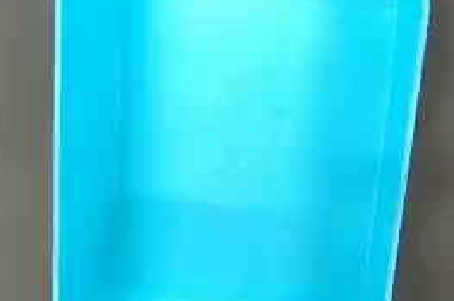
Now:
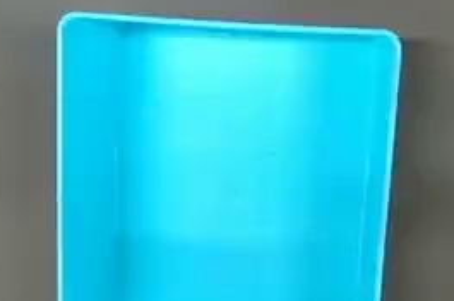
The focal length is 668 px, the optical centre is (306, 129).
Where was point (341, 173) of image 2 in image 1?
[356, 136]
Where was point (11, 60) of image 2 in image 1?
[5, 4]
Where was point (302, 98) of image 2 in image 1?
[317, 54]
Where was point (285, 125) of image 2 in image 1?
[298, 83]
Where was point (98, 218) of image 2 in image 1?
[96, 175]
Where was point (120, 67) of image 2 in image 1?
[122, 14]
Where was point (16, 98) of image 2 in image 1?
[10, 45]
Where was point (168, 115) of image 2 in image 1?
[173, 68]
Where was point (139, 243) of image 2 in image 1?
[139, 203]
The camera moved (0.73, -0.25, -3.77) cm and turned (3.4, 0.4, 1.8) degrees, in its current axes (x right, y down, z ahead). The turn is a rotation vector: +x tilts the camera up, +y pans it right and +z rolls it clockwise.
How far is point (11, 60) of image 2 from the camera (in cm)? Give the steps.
Same point in image 1: (5, 4)
Lens distortion: small
Without the rotation = (5, 4) rotated by (-3.4, -0.4, -1.8) degrees = (-1, 54)
Parallax in x = -1 - 11 = -12 px
Pixels from centre = -1 - 306 = -307 px
Depth = (focal length · move right - pixels from centre · move ahead) / parallax = (668 · 0.73 - (-307) · (-3.77)) / (-12) = (487.64 - 1157.39) / (-12) = -669.75 / (-12) = 55.8 cm
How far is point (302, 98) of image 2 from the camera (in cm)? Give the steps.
Same point in image 1: (317, 54)
Lens distortion: small
Without the rotation = (317, 54) rotated by (-3.4, -0.4, -1.8) degrees = (311, 94)
Parallax in x = 311 - 302 = 9 px, too small to triangulate
Depth by eye ≈ 56.3 cm
